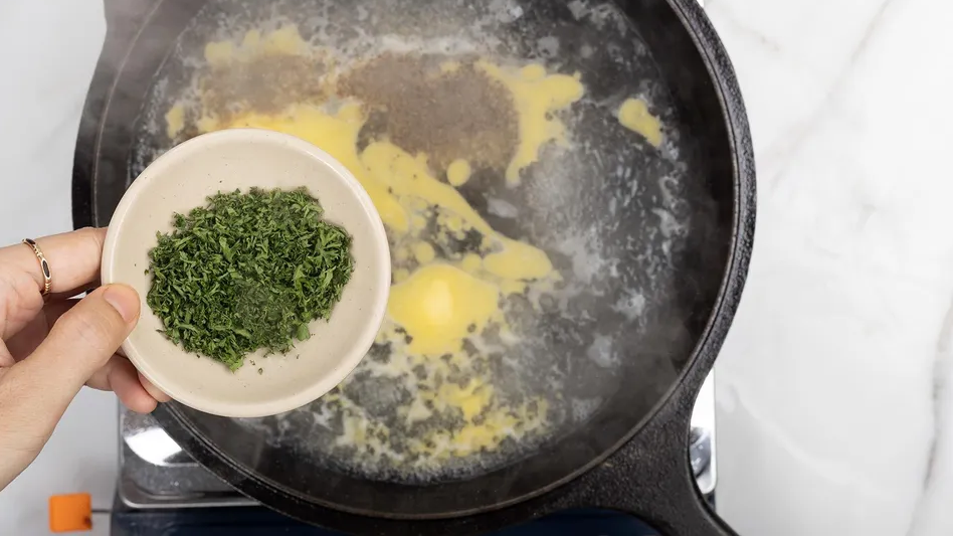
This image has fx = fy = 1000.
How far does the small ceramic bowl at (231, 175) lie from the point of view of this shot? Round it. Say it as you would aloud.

Forty-one centimetres

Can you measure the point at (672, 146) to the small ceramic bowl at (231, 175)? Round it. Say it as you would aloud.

Twenty-three centimetres

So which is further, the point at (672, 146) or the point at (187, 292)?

The point at (672, 146)

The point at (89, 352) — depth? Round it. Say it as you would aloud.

Thirty-six centimetres

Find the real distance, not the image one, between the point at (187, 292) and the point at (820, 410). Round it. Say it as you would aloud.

Thirty-four centimetres

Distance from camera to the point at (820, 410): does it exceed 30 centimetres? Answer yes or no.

Yes

